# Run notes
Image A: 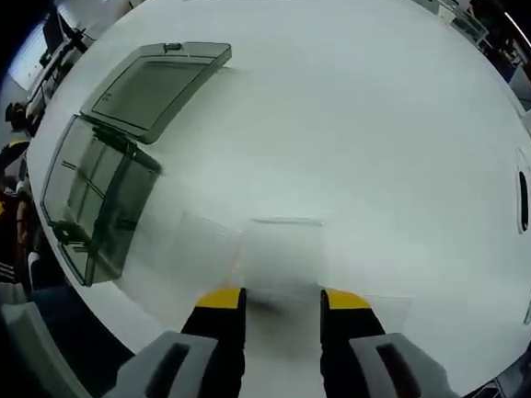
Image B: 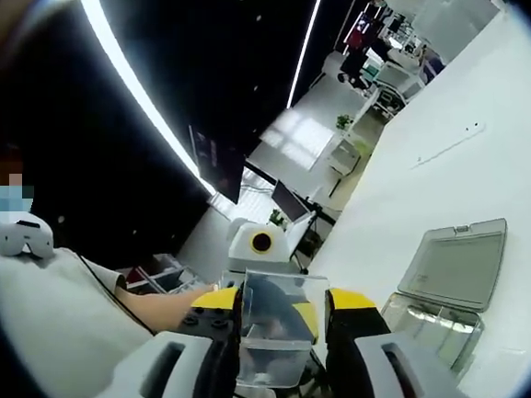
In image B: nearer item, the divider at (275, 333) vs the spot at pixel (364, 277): The divider at (275, 333)
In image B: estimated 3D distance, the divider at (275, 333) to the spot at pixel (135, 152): 2691 millimeters
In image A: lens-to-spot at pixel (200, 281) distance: 126 millimeters
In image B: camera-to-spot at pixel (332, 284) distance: 512 millimeters
